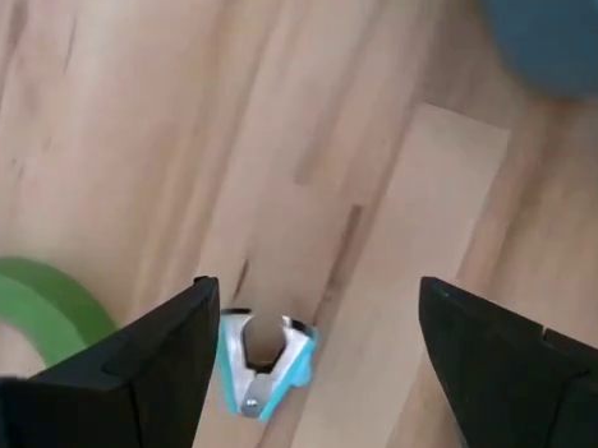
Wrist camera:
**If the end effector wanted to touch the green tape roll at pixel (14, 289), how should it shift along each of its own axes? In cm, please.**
left by 13.0, down by 3.2 and forward by 6.3

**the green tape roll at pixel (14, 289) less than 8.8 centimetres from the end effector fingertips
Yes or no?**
no

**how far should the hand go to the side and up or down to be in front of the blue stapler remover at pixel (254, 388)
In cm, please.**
left by 2.4 and down by 7.6

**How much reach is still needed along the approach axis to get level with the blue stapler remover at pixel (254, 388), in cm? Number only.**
5.2

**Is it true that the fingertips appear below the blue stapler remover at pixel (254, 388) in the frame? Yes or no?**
no

